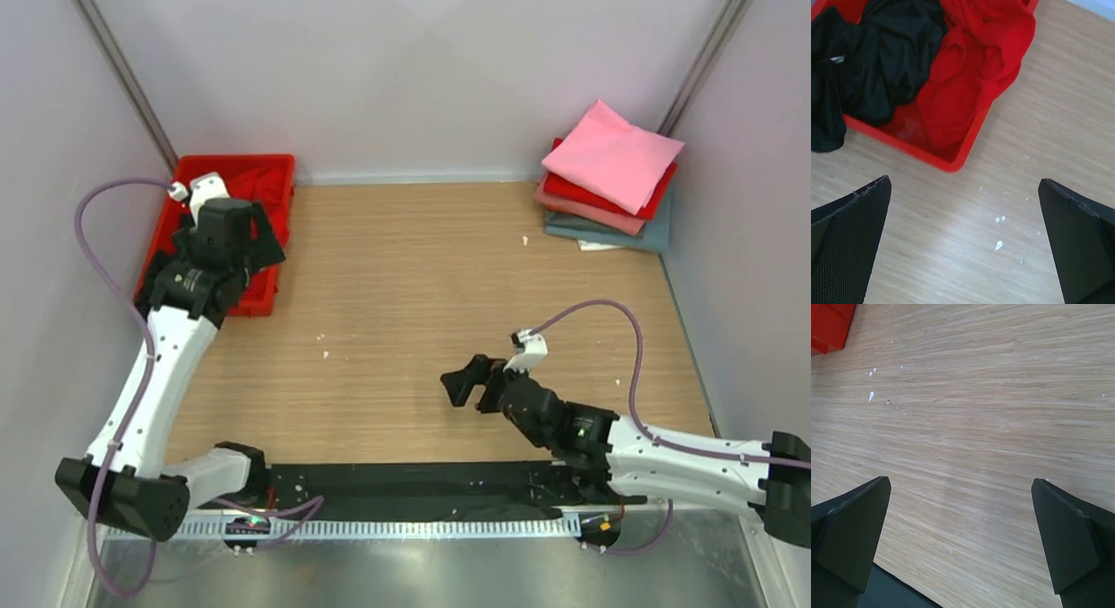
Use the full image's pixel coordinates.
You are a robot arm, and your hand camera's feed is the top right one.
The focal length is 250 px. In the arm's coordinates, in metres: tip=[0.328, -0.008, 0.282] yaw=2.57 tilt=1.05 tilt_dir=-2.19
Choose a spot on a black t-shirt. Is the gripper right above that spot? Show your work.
Black t-shirt: at (851, 70)
Where the gripper would land: (955, 191)
Error right in the image ≈ -0.153 m
Error up in the image ≈ 0.170 m
Image right, in the arm's axes = (cos(yaw), sin(yaw)) = (cos(2.57), sin(2.57)) = (-0.841, 0.541)
Image up, in the arm's axes = (-sin(yaw), cos(yaw)) = (-0.541, -0.841)
Move = error right · image right + error up · image up = -0.153 · (-0.841, 0.541) + 0.170 · (-0.541, -0.841) = (0.037, -0.226) m
Target = tip + move = (0.328, -0.008) + (0.037, -0.226) = (0.365, -0.234) m
Length of the move = √(0.037² + (-0.226)²) = 0.229 m
Lined up (within 0.02 m)? 0.229 ≥ 0.02, so no
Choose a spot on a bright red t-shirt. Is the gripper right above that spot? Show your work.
Bright red t-shirt: at (972, 70)
Where the gripper would land: (955, 191)
Error right in the image ≈ 0.026 m
Error up in the image ≈ 0.205 m
Image right, in the arm's axes = (cos(yaw), sin(yaw)) = (cos(2.57), sin(2.57)) = (-0.841, 0.541)
Image up, in the arm's axes = (-sin(yaw), cos(yaw)) = (-0.541, -0.841)
Move = error right · image right + error up · image up = 0.026 · (-0.841, 0.541) + 0.205 · (-0.541, -0.841) = (-0.133, -0.158) m
Target = tip + move = (0.328, -0.008) + (-0.133, -0.158) = (0.195, -0.166) m
Length of the move = √((-0.133)² + (-0.158)²) = 0.207 m
Lined up (within 0.02 m)? 0.207 ≥ 0.02, so no
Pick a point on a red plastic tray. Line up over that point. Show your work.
Red plastic tray: at (949, 163)
Where the gripper would land: (955, 191)
Error right in the image ≈ -0.011 m
Error up in the image ≈ 0.036 m
Image right, in the arm's axes = (cos(yaw), sin(yaw)) = (cos(2.57), sin(2.57)) = (-0.841, 0.541)
Image up, in the arm's axes = (-sin(yaw), cos(yaw)) = (-0.541, -0.841)
Move = error right · image right + error up · image up = -0.011 · (-0.841, 0.541) + 0.036 · (-0.541, -0.841) = (-0.010, -0.036) m
Target = tip + move = (0.328, -0.008) + (-0.010, -0.036) = (0.318, -0.044) m
Length of the move = √((-0.010)² + (-0.036)²) = 0.037 m
Lined up before moving (within 0.02 m)? 0.037 ≥ 0.02, so no
